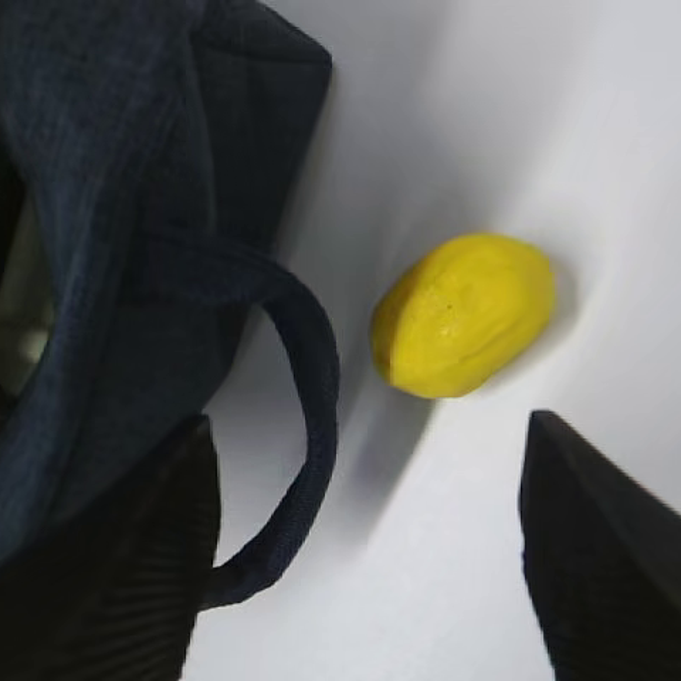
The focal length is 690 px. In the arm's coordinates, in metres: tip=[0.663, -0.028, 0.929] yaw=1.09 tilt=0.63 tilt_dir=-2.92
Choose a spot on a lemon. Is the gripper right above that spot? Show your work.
Lemon: at (473, 304)
Where the gripper would land: (529, 397)
Gap right in the image ~ -0.010 m
Gap up in the image ~ 0.033 m
Image right, in the arm's axes = (cos(yaw), sin(yaw)) = (cos(1.09), sin(1.09)) = (0.462, 0.887)
Image up, in the arm's axes = (-sin(yaw), cos(yaw)) = (-0.887, 0.462)
Move = gap right * image right + gap up * image up = -0.010 * (0.462, 0.887) + 0.033 * (-0.887, 0.462) = (-0.034, 0.006) m
New position = tip + move = (0.663, -0.028) + (-0.034, 0.006) = (0.629, -0.022) m
Distance to move = sqrt((-0.034)**2 + 0.006**2) = 0.035 m
Lined up (within 0.02 m)? 0.035 >= 0.02, so no
